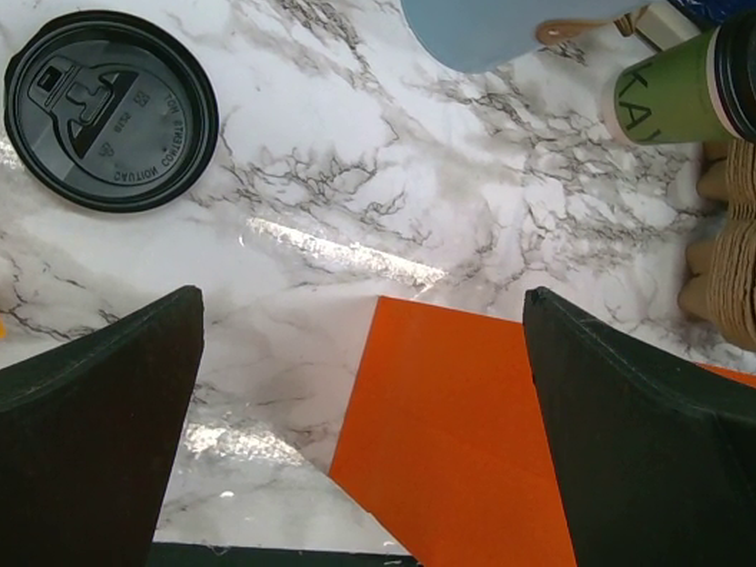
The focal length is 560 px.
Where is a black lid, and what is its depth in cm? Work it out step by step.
Location: (112, 108)
Edges: (44, 182), (177, 42)
Size in pixels = sqrt((177 - 44)^2 + (182 - 42)^2) = 193 px
Real size ≈ 9.0 cm
Distance = focal length * real size / size in pixels = 560 * 9.0 / 193 = 26.1 cm
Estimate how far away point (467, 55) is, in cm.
36.1
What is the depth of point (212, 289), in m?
0.297
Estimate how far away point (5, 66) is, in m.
0.253
